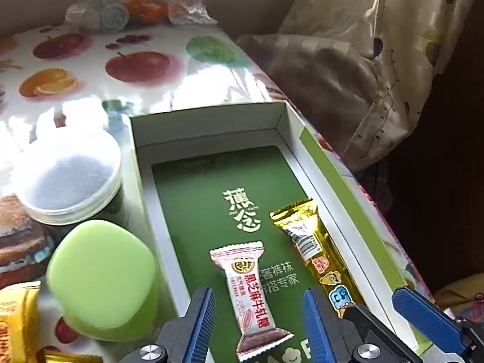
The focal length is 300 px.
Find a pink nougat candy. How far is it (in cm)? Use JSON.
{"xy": [251, 302], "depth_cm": 17.2}
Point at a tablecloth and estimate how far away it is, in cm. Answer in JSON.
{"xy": [64, 97], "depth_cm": 25.3}
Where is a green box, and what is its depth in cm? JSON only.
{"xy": [292, 122], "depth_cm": 26.4}
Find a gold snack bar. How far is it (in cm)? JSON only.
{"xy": [307, 243], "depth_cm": 20.2}
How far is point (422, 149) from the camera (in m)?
0.733
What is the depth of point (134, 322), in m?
0.121
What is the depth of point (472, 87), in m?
0.554
